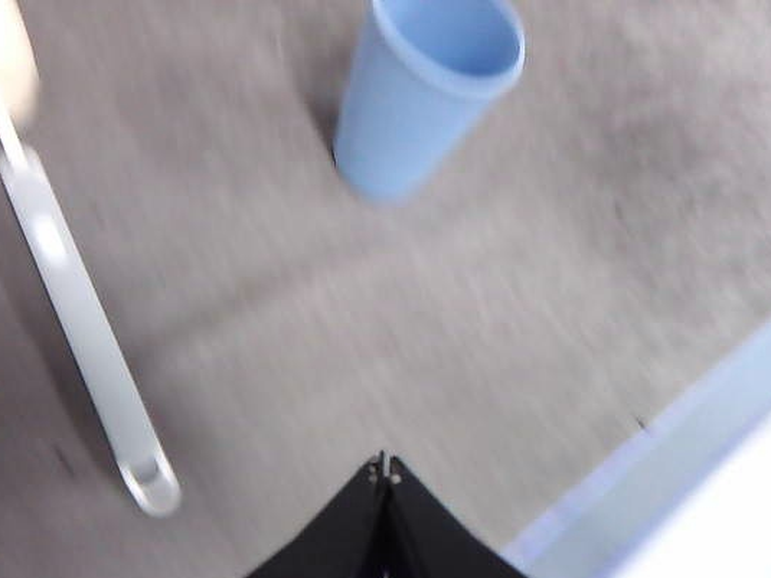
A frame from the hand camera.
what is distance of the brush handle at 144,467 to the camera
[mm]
289 mm
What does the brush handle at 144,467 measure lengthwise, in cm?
17.6 cm
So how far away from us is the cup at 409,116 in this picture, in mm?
331 mm
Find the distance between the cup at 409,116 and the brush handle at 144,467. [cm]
21.2 cm
